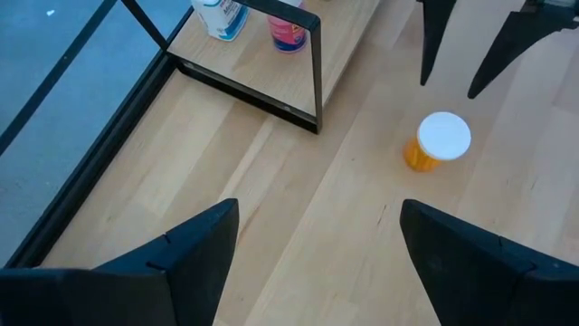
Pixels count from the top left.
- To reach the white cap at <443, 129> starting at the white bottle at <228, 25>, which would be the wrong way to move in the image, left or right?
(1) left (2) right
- (1)
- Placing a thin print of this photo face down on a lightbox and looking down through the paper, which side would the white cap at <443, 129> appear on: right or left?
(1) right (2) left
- (2)
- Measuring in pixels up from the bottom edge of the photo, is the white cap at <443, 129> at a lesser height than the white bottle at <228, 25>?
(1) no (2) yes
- (2)
